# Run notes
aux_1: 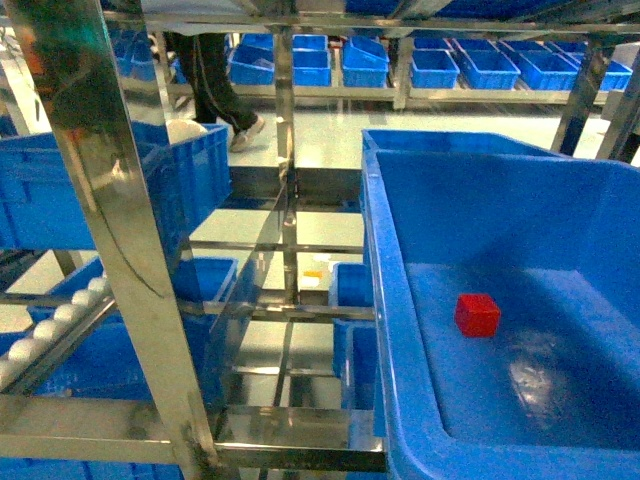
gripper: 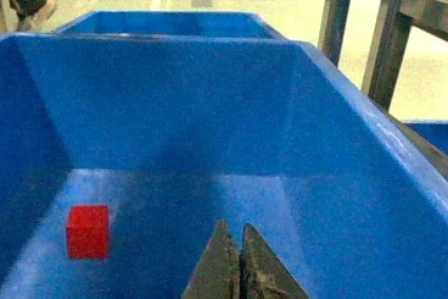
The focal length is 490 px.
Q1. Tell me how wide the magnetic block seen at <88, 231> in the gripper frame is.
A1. 3.8 centimetres

